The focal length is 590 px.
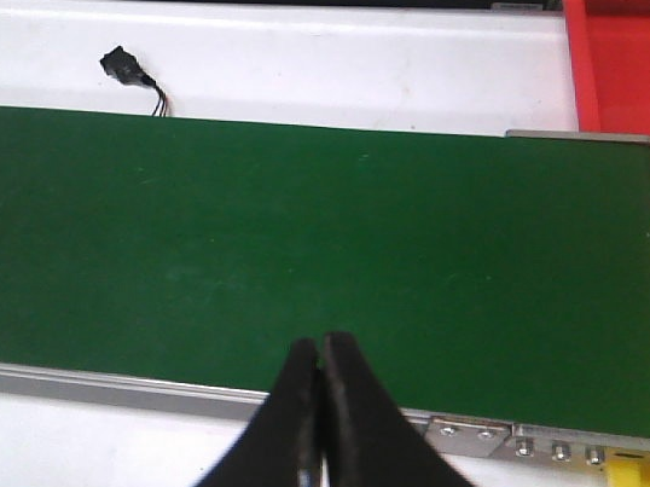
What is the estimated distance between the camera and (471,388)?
25.7 centimetres

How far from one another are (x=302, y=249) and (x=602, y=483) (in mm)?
186

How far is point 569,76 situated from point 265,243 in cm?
26.3

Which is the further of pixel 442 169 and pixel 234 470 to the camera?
pixel 442 169

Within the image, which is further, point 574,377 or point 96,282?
point 96,282

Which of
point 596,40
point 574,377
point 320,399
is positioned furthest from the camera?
point 596,40

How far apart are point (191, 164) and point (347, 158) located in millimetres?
84

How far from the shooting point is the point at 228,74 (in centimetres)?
44.2

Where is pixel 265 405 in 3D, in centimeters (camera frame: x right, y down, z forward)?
(-0.9, 2.4, 9.0)

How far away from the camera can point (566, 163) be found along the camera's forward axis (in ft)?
0.995

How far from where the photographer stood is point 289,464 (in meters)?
0.074

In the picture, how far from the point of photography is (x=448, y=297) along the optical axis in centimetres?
27.6

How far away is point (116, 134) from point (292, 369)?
10.51 inches

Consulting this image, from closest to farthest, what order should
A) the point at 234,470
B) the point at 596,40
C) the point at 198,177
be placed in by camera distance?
the point at 234,470 < the point at 198,177 < the point at 596,40

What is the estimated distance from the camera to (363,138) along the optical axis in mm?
318

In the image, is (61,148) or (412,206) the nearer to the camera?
(412,206)

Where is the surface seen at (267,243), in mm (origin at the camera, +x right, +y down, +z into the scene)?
(-28, 0, 294)

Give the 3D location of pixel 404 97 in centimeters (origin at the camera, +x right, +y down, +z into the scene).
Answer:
(5.6, -10.4, 42.1)

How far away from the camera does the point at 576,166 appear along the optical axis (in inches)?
11.91

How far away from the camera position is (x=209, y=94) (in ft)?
1.421

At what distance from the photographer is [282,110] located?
42.2 cm

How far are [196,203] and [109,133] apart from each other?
71 mm

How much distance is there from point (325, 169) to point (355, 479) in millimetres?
249
